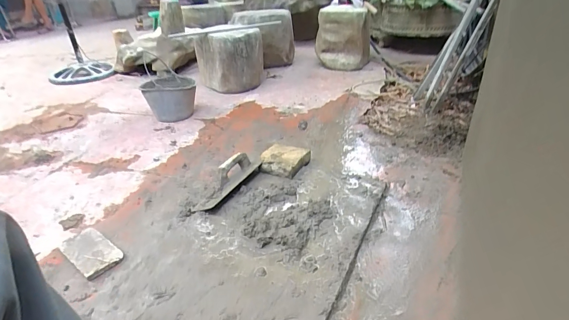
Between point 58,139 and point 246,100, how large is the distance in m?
1.010

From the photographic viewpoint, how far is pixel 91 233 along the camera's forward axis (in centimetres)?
103.5

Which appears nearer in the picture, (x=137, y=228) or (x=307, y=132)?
(x=137, y=228)

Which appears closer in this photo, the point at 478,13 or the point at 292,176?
the point at 292,176

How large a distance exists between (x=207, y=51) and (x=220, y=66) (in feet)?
0.828

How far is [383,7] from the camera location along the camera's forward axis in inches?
94.09

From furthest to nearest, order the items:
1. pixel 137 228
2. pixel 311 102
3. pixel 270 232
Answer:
pixel 311 102 → pixel 137 228 → pixel 270 232

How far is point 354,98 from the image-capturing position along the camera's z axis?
1.911m

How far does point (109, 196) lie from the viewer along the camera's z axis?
4.091 feet

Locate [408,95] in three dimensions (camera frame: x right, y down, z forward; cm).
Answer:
(71.2, -37.2, 198.2)

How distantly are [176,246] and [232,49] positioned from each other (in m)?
1.398

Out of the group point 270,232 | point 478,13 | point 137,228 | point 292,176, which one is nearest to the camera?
point 270,232

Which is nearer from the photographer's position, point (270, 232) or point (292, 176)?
point (270, 232)

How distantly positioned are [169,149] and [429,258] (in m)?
1.160

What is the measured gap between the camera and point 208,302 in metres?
0.793

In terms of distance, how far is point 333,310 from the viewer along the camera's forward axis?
2.525 ft

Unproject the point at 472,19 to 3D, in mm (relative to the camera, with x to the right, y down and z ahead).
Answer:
(863, -645, 1580)

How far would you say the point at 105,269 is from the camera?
3.027ft

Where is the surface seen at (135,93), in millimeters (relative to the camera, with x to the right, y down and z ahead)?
(-1041, -469, 2408)

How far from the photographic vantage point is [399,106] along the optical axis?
1.877 metres

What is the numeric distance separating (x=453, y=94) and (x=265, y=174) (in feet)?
4.269

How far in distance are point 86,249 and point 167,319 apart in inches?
14.86

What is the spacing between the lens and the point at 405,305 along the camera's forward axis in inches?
30.69
